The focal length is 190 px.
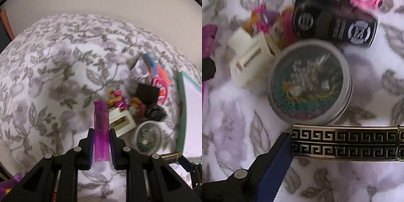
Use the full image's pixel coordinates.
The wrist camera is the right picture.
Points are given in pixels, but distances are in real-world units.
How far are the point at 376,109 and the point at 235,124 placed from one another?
0.14 metres

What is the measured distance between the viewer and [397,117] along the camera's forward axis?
0.472ft

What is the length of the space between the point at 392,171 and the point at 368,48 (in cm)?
11.2

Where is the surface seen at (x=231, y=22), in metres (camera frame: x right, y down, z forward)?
(-0.106, -0.104, 0.243)

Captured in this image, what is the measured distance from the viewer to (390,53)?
15.6 cm

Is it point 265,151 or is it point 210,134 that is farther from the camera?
point 210,134

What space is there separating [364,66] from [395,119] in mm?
54

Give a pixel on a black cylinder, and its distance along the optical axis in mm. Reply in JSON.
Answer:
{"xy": [336, 26], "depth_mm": 136}

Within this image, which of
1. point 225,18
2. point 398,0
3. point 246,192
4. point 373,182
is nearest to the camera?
point 246,192

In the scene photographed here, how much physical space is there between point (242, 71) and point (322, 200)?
0.14m

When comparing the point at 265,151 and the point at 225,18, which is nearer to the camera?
the point at 265,151

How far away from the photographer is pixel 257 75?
175 mm

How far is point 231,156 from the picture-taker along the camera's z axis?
0.642 ft

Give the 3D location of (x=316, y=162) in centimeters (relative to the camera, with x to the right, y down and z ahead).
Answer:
(1.0, 5.3, 16.2)

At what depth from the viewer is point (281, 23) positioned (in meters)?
0.17

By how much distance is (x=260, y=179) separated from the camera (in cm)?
8.0

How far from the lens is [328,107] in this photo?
0.14 meters

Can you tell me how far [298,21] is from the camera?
14.3 centimetres
